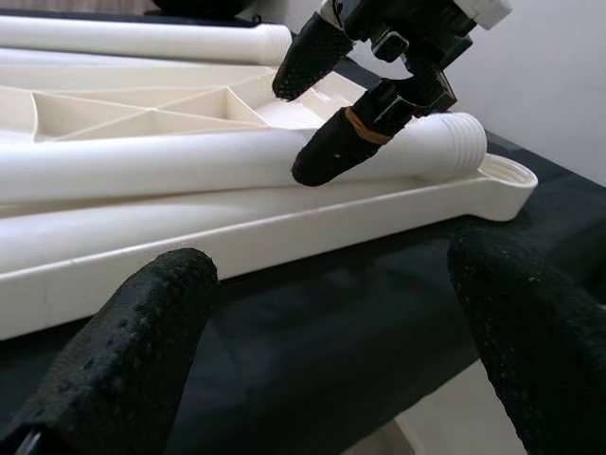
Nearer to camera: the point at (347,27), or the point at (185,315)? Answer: the point at (185,315)
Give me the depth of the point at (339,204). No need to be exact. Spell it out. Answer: twenty-two centimetres
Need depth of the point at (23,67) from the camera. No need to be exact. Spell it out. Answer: thirty-one centimetres
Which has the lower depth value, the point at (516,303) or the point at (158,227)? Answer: the point at (516,303)
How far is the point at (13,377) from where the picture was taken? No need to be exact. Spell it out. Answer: fourteen centimetres
